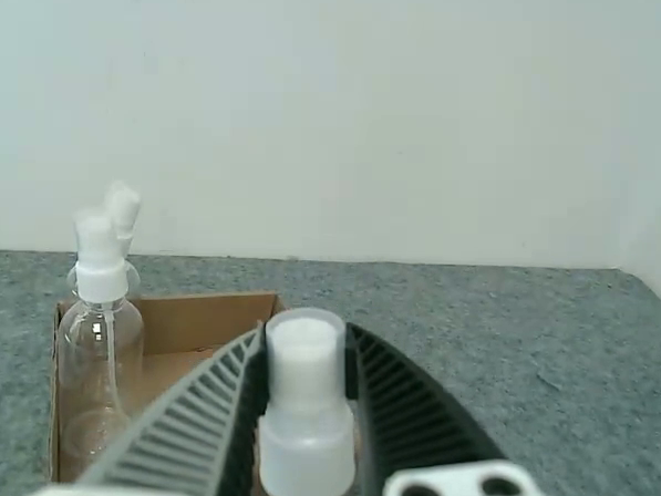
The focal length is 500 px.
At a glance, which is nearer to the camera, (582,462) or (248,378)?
(248,378)

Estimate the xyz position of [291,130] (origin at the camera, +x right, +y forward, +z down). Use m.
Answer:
(-0.042, 0.540, -0.127)

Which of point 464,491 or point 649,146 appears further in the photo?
point 649,146

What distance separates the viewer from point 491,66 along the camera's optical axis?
537 millimetres

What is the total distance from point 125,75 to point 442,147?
1.127 ft

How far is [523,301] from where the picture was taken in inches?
23.84

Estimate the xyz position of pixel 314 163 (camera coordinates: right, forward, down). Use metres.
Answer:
(-0.018, 0.566, -0.096)

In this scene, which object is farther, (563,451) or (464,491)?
(563,451)

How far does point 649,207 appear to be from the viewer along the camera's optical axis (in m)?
0.687

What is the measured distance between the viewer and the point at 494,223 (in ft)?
2.143

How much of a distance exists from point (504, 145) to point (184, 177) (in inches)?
14.63

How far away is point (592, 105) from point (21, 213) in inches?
25.39

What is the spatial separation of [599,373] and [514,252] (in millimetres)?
215

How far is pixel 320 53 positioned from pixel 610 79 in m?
0.335

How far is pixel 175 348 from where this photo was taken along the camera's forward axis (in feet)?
1.488

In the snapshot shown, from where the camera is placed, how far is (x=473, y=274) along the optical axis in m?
0.641

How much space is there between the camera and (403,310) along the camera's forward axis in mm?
547

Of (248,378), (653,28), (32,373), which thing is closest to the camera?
(248,378)

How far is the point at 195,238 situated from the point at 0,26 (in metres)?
0.267

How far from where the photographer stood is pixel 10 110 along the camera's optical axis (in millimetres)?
471

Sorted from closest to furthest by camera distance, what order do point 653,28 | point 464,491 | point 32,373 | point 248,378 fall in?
1. point 464,491
2. point 248,378
3. point 32,373
4. point 653,28

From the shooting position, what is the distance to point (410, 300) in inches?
22.27

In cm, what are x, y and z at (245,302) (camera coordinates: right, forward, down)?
(-7.7, 44.8, 4.9)
